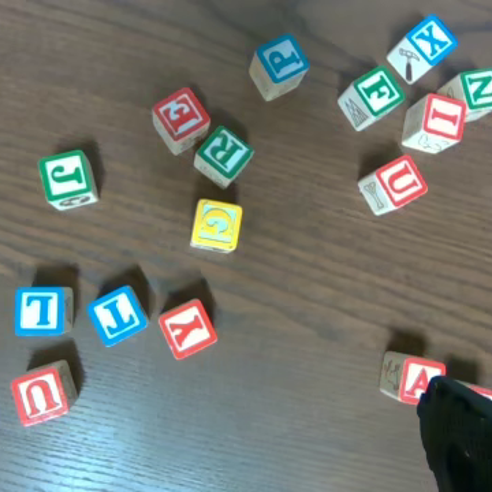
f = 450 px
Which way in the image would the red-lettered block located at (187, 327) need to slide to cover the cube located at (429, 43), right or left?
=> right
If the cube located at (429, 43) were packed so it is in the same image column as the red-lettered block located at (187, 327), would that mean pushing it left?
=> yes
